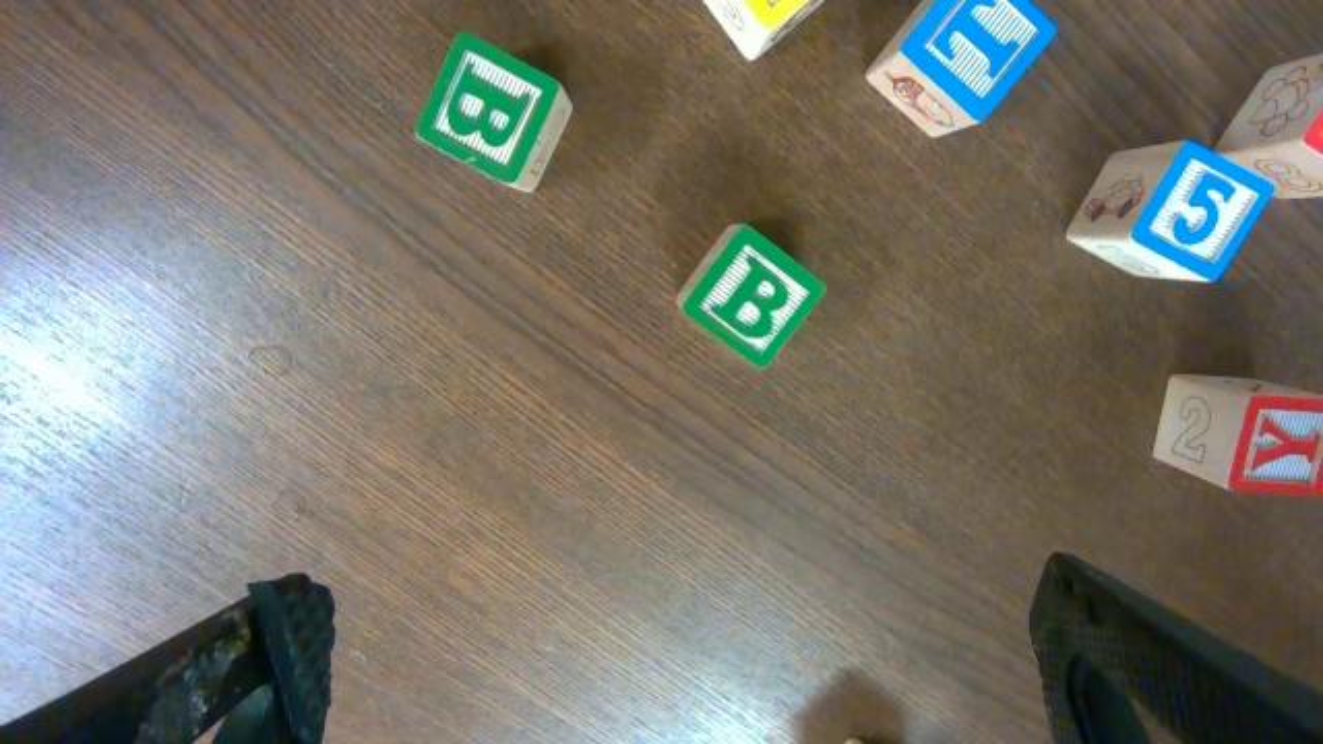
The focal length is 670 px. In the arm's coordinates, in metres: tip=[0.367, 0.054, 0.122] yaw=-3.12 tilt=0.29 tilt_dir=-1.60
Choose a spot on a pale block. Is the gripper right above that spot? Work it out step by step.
Pale block: at (1243, 424)
Going straight down, the gripper lands at: (655, 407)
Offset right in the picture ≈ 0.174 m
Offset up in the picture ≈ 0.002 m
Picture right, in the arm's axes = (cos(yaw), sin(yaw)) = (cos(-3.12), sin(-3.12)) = (-1.000, -0.022)
Picture up, in the arm's axes = (-sin(yaw), cos(yaw)) = (0.022, -1.000)
Move = offset right × picture right + offset up × picture up = 0.174 × (-1.000, -0.022) + 0.002 × (0.022, -1.000) = (-0.174, -0.006) m
New position = tip + move = (0.367, 0.054) + (-0.174, -0.006) = (0.193, 0.048) m
Distance to move = √((-0.174)² + (-0.006)²) = 0.174 m
Lined up (within 0.02 m)? 0.174 ≥ 0.02, so no
